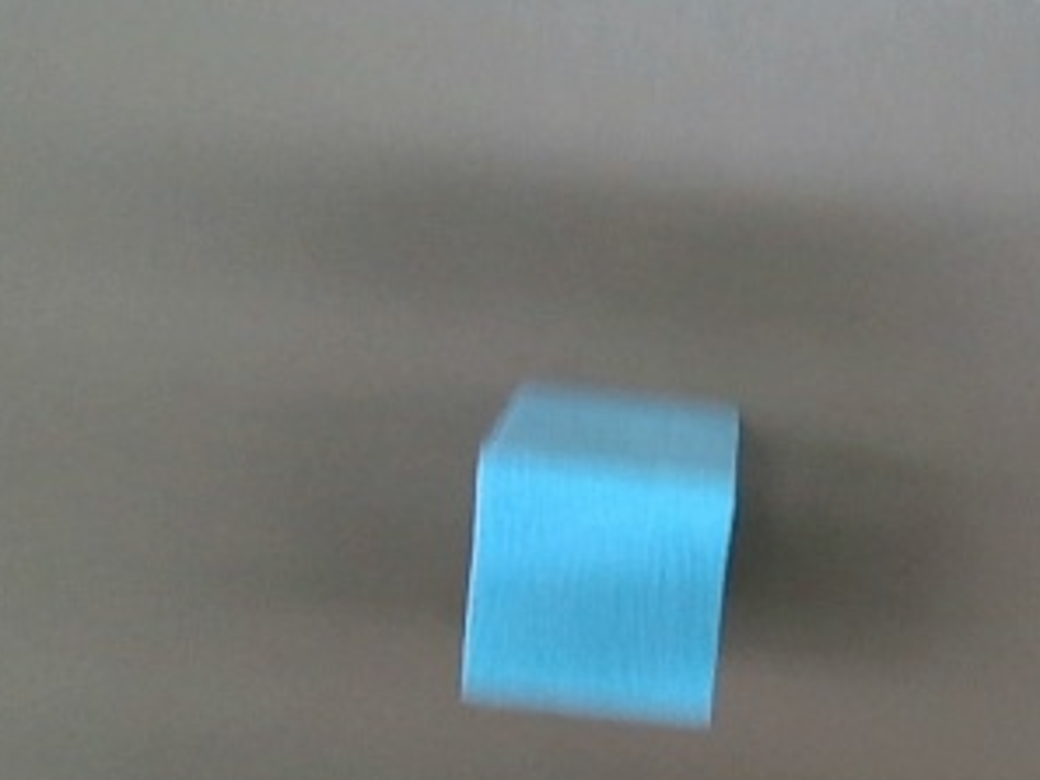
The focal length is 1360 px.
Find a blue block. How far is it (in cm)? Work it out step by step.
Pixel: (607, 491)
Opposite edges: (474, 541), (728, 567)
Apparent span = √((728 - 474)² + (567 - 541)²) = 255 px
Actual span ≈ 5.8 cm
Depth = focal length · actual span / apparent span = 1360 · 5.8 / 255 = 30.9 cm
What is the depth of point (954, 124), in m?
0.34
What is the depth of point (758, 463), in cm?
36.9
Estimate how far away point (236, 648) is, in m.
0.39
